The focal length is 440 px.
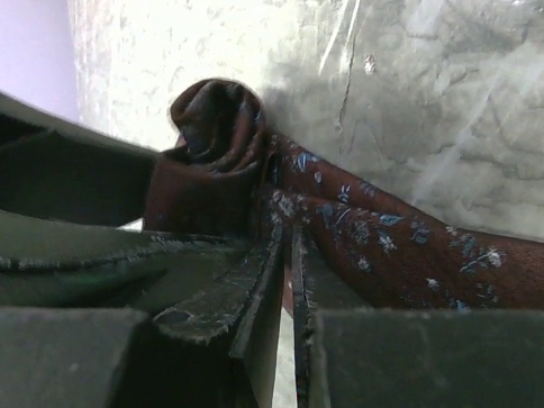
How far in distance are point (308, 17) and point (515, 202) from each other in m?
0.09

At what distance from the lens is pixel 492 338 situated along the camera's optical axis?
0.03m

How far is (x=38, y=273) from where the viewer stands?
0.09 meters

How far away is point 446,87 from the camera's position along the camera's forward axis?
0.329 feet

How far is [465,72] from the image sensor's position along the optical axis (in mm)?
95

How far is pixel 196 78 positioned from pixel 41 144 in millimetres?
102

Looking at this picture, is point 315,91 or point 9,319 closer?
point 9,319

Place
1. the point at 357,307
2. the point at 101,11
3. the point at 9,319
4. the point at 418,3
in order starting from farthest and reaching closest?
the point at 101,11
the point at 418,3
the point at 357,307
the point at 9,319

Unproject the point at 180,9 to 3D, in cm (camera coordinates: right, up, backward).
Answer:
(-4.8, 10.2, -23.1)

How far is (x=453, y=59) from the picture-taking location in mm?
97

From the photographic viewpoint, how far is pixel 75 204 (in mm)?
162

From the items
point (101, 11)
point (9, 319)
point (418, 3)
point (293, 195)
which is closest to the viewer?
point (9, 319)

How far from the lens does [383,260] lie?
0.375 ft

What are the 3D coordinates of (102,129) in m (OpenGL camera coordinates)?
(-0.171, 0.076, -0.456)

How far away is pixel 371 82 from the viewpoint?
121 mm

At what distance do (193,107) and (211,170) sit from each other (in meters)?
0.02

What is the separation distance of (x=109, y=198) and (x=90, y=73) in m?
0.35

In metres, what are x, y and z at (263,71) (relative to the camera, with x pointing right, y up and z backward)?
(-0.003, 0.052, -0.170)

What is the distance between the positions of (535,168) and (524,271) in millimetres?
21

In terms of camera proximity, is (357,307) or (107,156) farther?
(107,156)

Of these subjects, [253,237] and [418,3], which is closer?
[418,3]

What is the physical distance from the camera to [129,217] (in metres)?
0.18

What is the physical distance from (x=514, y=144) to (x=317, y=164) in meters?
0.06
